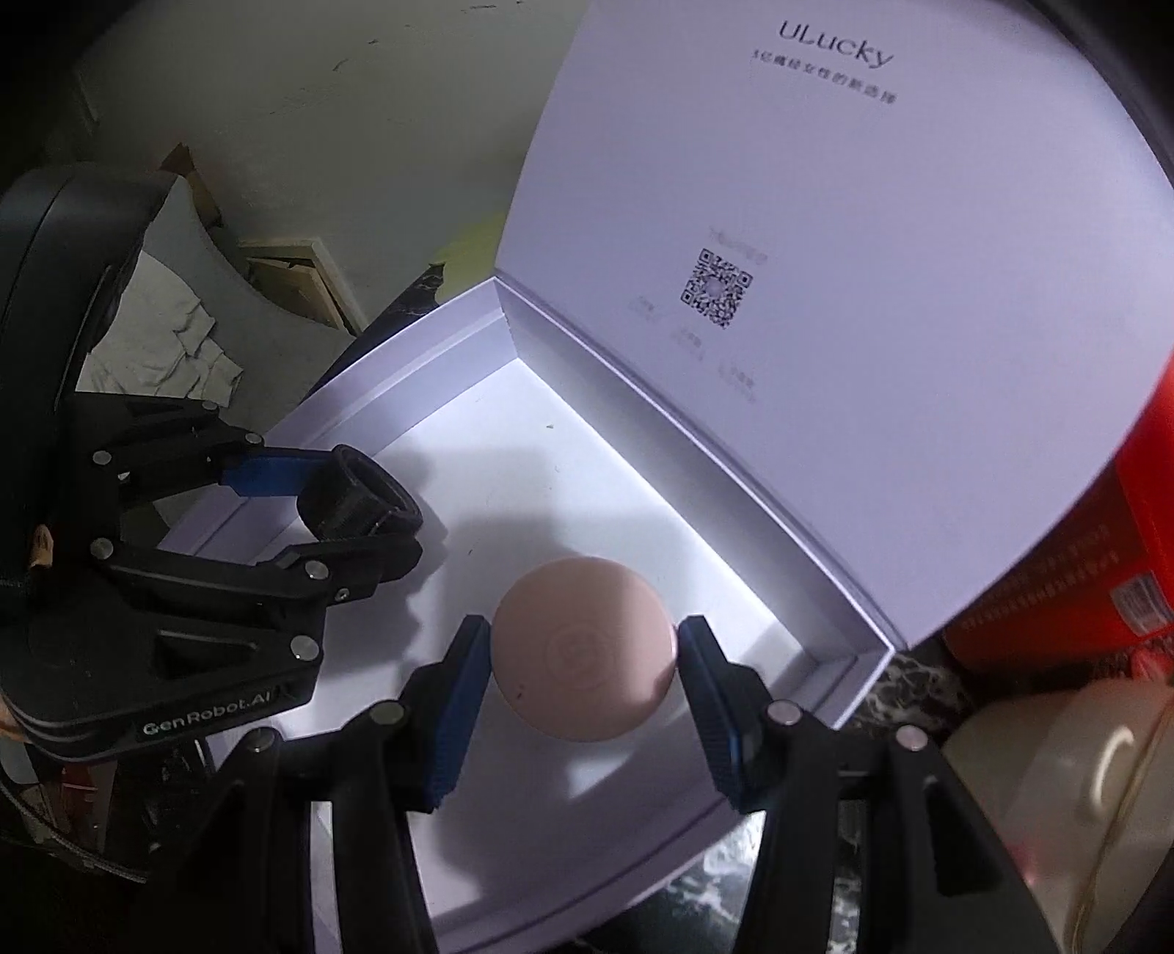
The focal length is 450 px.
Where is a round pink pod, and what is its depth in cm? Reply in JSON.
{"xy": [582, 649], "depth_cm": 10.9}
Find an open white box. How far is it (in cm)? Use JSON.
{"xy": [829, 682], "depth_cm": 12.5}
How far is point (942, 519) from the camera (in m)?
0.09
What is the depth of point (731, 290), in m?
0.11
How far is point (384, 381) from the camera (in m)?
0.20
